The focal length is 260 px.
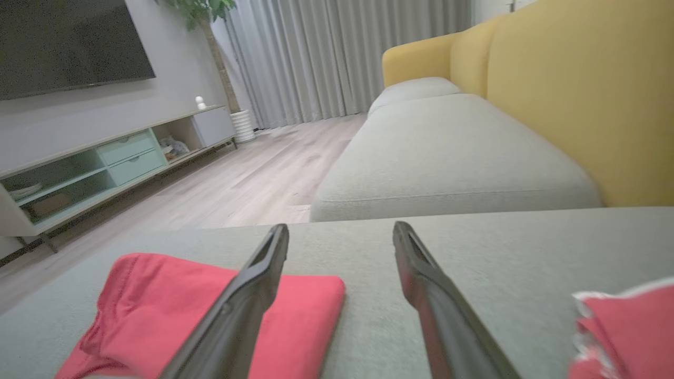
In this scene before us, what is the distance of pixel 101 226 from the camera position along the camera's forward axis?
5.428 ft

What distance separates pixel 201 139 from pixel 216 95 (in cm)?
96.3

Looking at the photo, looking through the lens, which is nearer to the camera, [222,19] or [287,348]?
[287,348]

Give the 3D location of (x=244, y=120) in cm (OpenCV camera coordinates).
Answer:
(-112.7, -109.3, 313.9)

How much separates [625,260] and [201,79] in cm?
358.4

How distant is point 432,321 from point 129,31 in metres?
3.084

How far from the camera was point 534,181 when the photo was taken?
446mm

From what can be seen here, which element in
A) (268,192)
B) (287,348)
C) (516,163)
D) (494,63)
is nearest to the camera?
(287,348)

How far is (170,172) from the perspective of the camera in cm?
258.3

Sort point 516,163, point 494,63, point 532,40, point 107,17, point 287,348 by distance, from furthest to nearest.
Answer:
point 107,17 → point 494,63 → point 532,40 → point 516,163 → point 287,348

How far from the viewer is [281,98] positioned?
361.4 centimetres

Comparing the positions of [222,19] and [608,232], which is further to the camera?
[222,19]

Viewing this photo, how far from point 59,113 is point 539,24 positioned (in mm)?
2703

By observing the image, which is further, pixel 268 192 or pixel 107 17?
pixel 107 17

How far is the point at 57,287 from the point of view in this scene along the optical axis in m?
0.392

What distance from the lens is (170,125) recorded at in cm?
246.2

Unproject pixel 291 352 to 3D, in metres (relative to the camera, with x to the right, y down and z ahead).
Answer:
(-0.032, 0.099, 0.180)

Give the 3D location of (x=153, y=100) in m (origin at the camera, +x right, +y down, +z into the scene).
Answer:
(-1.720, -1.030, 2.379)

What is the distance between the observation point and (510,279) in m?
0.226

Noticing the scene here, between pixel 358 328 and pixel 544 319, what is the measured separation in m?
0.139

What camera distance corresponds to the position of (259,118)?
3.817 meters

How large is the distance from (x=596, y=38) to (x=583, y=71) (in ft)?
0.208

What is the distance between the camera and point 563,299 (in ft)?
0.651
